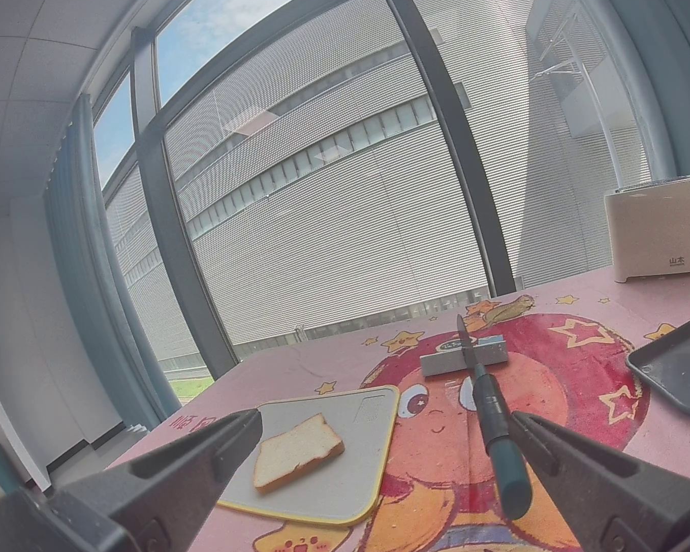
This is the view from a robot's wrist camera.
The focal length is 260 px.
the spot at pixel column 573, row 73 depth estimate - 20.4 in
Euclidean distance the knife handle at column 510, row 471 to the spot at pixel column 592, row 300 - 14.0 in
the spot at pixel column 592, row 300 depth from viewpoint - 11.8 in
the knife handle at column 510, row 471 distance from viewpoint - 4.1 in
